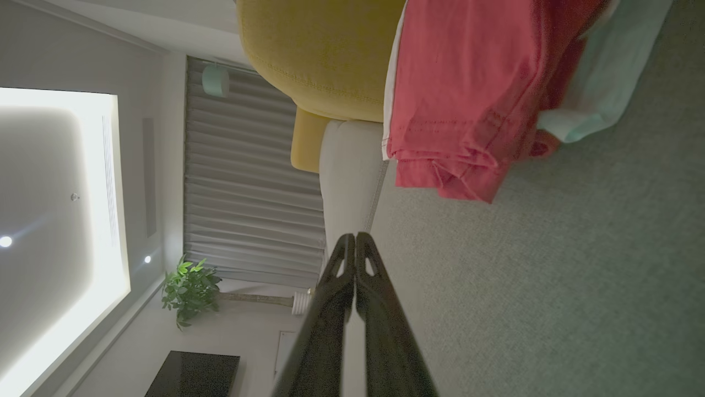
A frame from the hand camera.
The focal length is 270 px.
Q: So how far away from us is the potted plant @ <190, 289> in this picture (metres)? A rough figure will do. Answer in JSON.
A: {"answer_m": 3.3}
Q: How far back from the lens is point <592, 100> (metres)? A rough figure will do. Answer in JSON.
A: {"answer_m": 0.1}
Q: Which one's nearer, point <503, 184> or point <471, 56>? Answer in JSON.
A: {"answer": "point <471, 56>"}
Q: Can you tell how far point <299, 230> is from the camera (metres)? A rough figure will do. Answer in JSON.
A: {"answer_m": 4.1}
